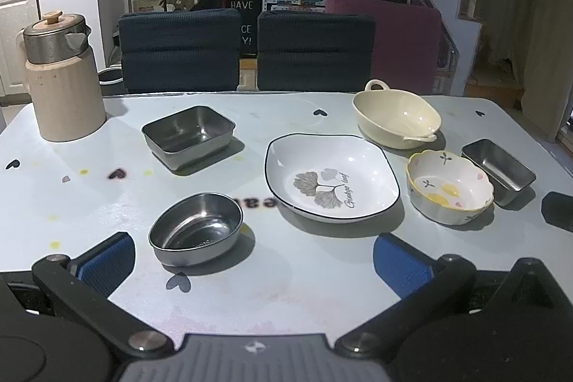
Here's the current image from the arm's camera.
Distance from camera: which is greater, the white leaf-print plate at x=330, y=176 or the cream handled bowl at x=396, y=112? cream handled bowl
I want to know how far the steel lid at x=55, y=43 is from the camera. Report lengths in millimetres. 544
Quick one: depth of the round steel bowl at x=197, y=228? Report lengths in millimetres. 458
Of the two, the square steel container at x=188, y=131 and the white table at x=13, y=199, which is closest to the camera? white table
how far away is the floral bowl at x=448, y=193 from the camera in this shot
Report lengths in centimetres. 51.6
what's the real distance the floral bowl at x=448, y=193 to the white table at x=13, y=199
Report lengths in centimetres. 69.8
